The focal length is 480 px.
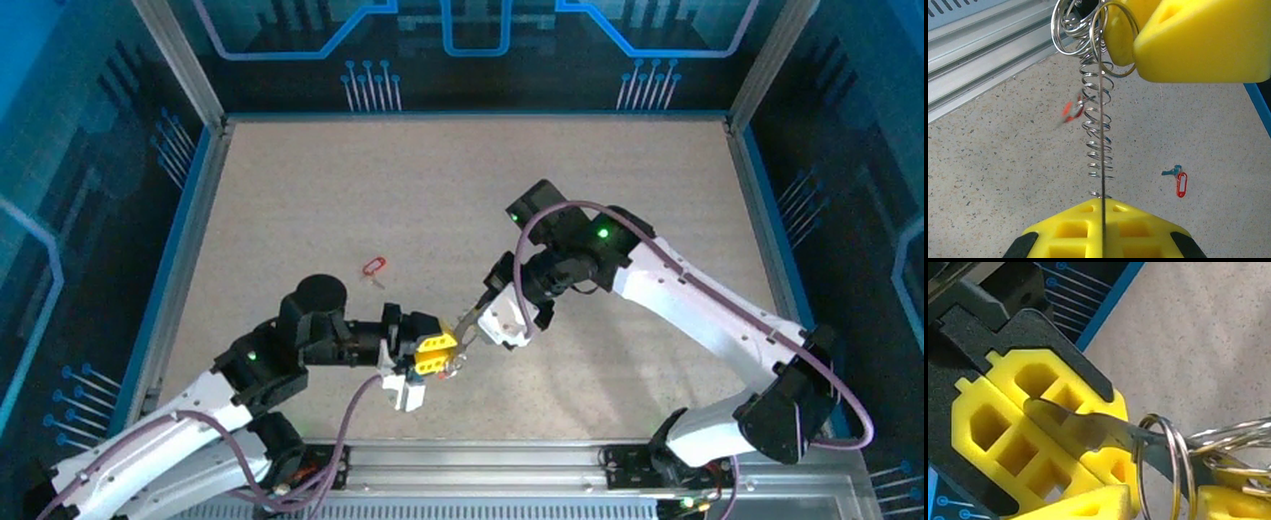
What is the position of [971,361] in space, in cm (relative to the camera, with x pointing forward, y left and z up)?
(14.4, 3.7, 0.9)

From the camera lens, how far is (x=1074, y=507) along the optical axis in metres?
0.09

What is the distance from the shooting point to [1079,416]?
0.421 ft

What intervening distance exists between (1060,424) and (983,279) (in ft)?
0.21

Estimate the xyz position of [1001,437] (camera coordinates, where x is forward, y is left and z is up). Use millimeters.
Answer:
(142, 27, -13)

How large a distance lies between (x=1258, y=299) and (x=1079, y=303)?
0.43m

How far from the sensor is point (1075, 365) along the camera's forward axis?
0.15 metres

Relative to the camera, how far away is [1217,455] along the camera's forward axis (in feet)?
0.28

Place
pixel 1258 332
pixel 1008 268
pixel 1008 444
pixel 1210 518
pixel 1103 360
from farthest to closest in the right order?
pixel 1103 360 → pixel 1258 332 → pixel 1008 268 → pixel 1008 444 → pixel 1210 518

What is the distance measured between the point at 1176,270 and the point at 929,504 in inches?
21.64

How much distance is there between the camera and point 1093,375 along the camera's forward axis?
152mm

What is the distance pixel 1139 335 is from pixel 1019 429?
0.53m

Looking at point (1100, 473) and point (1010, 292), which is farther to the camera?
point (1010, 292)

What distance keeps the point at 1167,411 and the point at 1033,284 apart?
0.38m

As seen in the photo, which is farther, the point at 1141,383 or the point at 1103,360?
the point at 1103,360

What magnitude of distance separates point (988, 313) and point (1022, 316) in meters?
0.01

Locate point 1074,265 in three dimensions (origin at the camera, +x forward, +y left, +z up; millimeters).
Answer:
(782, 41, 207)

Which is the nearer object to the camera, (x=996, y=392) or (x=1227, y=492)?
(x=1227, y=492)

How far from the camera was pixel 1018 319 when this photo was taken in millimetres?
150

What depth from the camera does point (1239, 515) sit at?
3.13 inches

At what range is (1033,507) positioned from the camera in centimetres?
14.0

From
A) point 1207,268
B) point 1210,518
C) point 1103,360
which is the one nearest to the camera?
point 1210,518

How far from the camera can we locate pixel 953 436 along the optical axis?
0.14m
